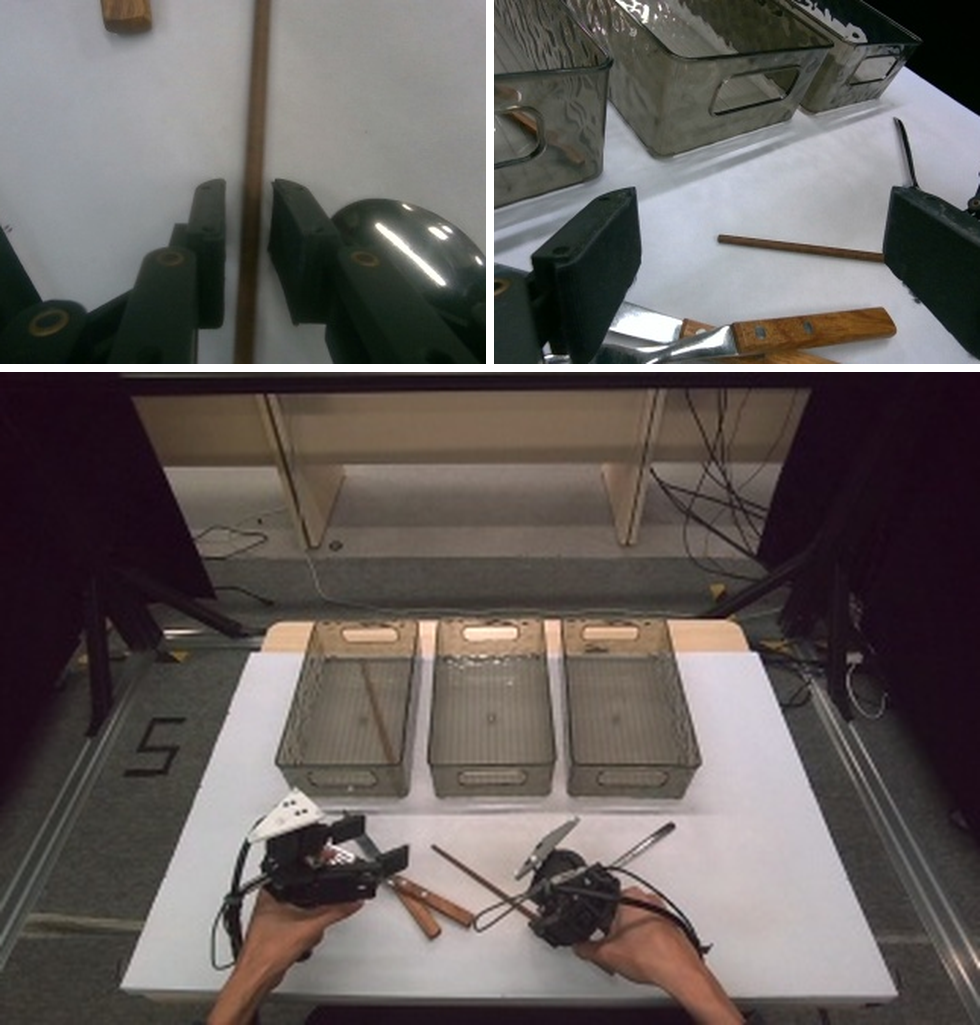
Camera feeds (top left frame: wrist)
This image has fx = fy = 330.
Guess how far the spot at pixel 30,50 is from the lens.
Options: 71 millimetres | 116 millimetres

116 millimetres

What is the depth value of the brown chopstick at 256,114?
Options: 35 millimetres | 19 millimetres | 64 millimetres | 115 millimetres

115 millimetres

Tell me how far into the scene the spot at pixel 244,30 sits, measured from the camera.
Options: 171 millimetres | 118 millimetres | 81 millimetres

118 millimetres

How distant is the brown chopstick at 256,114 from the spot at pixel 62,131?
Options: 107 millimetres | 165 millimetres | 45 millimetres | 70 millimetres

70 millimetres

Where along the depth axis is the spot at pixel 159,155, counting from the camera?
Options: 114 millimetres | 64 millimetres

114 millimetres

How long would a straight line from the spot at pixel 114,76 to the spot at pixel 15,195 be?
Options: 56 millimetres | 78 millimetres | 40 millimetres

56 millimetres

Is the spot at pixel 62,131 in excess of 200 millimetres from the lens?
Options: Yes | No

No

